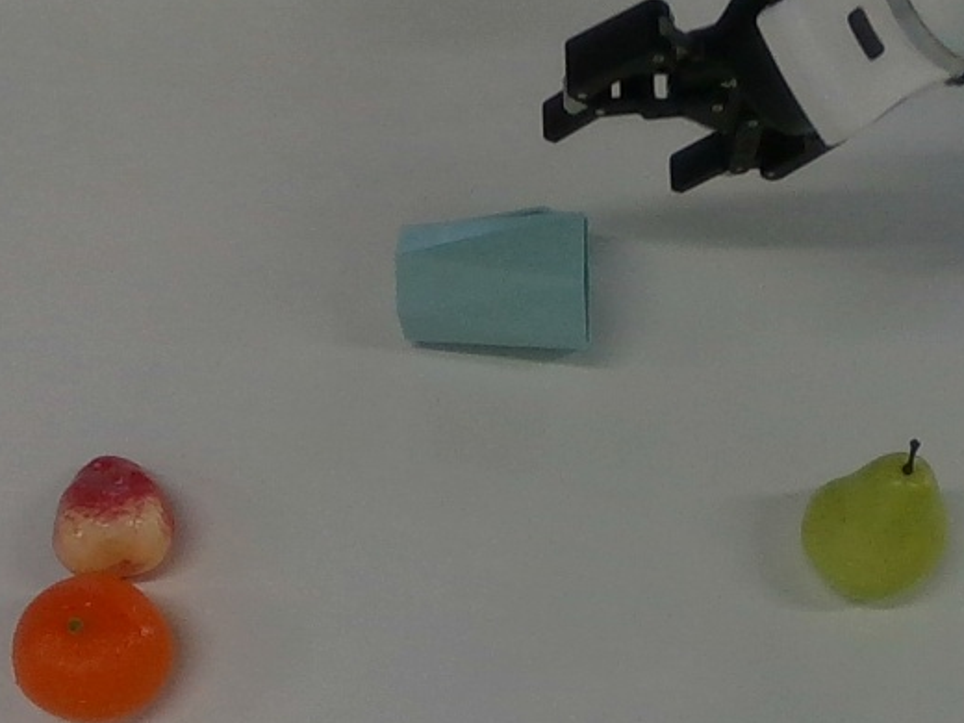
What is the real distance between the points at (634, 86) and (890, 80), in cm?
15.0
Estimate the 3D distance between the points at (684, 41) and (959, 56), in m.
0.132
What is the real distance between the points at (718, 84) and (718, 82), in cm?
0.2
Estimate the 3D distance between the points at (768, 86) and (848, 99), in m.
0.080
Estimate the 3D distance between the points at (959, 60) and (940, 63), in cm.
1.0
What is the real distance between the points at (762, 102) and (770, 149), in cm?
10.9
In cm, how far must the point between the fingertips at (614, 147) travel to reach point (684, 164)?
4.4
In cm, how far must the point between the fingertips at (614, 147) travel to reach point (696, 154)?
4.7
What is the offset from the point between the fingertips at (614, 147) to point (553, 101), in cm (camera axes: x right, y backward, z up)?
-3.1, 4.4, 1.3
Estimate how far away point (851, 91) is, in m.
0.688
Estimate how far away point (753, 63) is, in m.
0.758
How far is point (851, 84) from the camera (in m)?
0.687
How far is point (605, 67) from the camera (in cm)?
77.5
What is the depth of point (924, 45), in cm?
70.5
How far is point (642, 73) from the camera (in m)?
0.803
